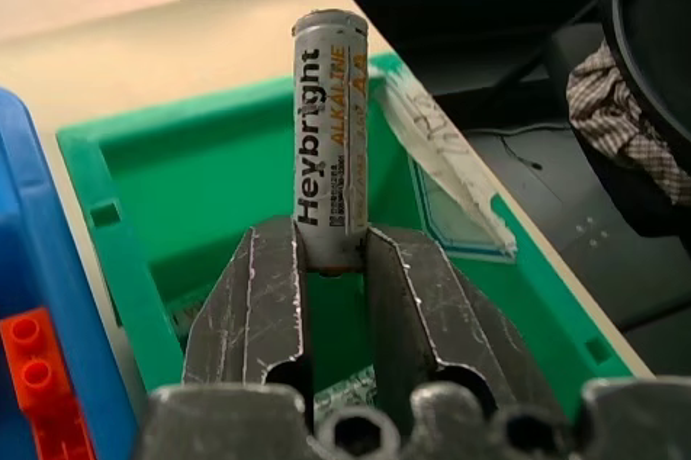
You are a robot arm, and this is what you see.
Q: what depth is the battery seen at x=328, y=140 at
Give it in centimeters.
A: 10.3
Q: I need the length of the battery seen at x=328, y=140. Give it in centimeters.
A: 4.7
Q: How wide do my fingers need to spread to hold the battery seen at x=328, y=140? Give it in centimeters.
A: 1.3
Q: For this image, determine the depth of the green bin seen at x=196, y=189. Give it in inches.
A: 7.8
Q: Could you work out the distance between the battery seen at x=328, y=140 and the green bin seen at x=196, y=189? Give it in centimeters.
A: 10.2
